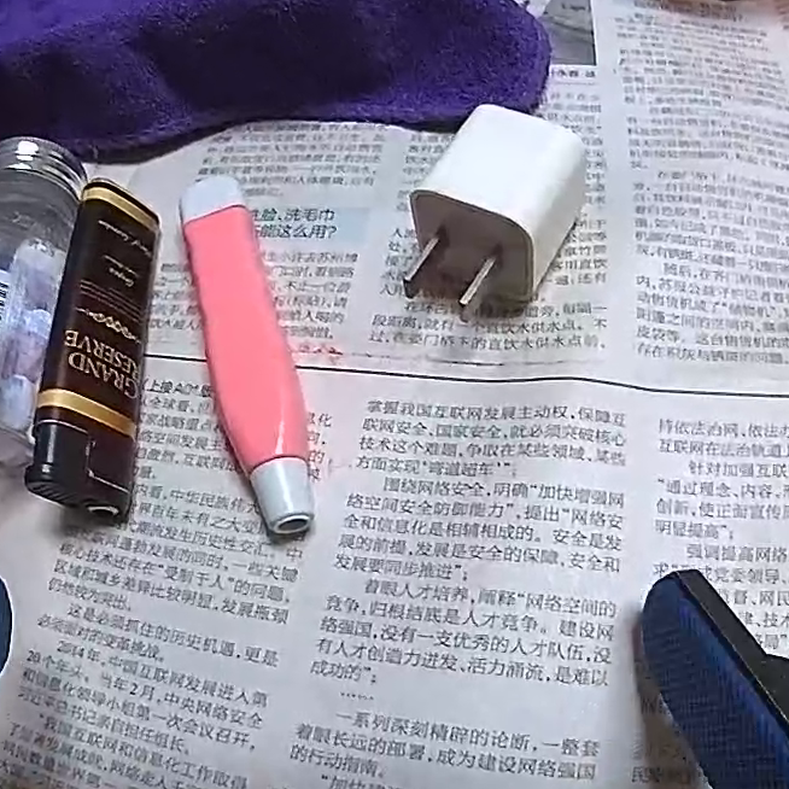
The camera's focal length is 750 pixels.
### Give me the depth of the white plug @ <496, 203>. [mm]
130

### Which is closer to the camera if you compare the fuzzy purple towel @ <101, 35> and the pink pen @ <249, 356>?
pink pen

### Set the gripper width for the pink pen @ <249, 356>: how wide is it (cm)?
1.6

